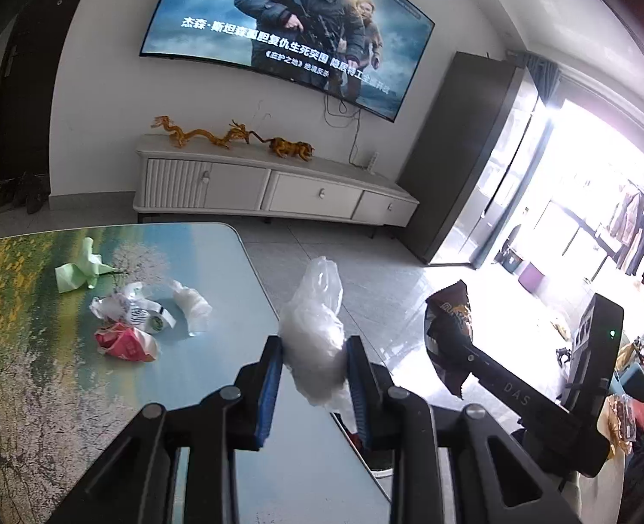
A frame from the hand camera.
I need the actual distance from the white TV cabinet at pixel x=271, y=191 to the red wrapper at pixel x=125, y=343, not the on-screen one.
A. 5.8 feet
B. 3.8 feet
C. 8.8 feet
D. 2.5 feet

B

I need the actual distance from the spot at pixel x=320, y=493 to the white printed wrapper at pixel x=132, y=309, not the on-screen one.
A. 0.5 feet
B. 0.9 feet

B

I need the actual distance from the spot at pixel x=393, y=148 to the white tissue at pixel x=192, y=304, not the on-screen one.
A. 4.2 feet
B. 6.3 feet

B

